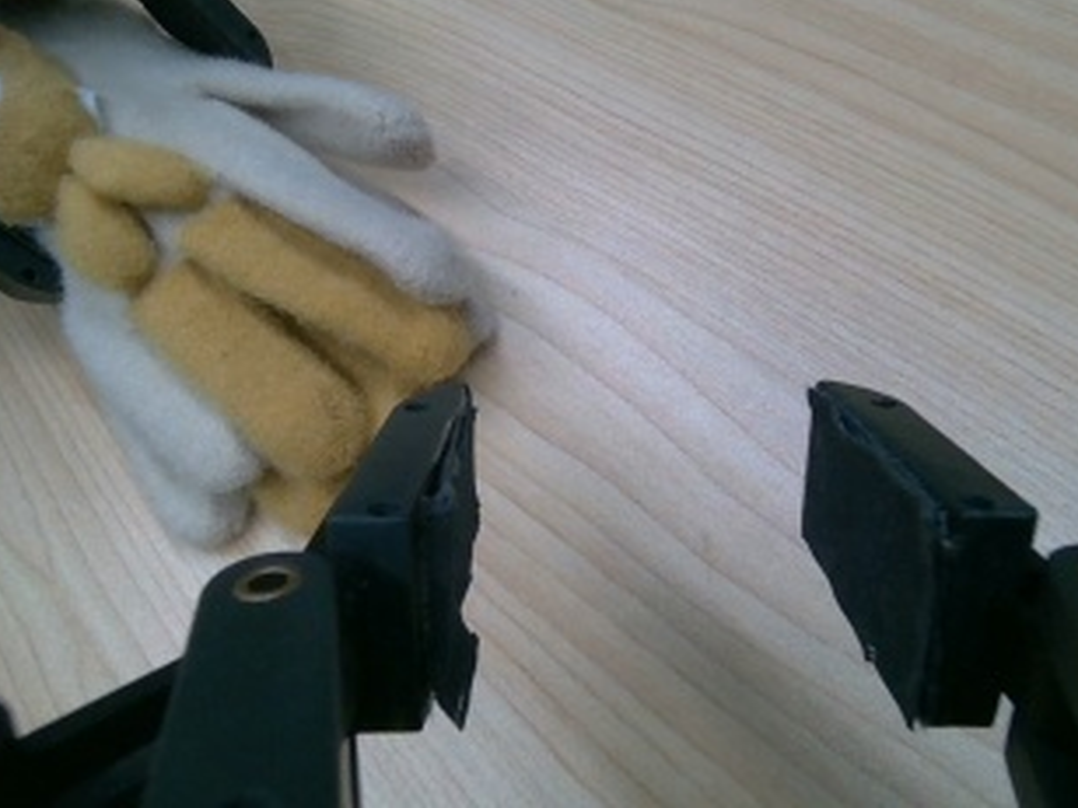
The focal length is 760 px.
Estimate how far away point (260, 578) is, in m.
0.067
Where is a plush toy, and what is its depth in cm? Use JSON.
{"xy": [271, 295], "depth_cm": 16.1}
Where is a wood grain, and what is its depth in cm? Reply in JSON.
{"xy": [929, 187], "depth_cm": 18.3}
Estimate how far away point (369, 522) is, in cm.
6.9
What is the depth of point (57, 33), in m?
0.192
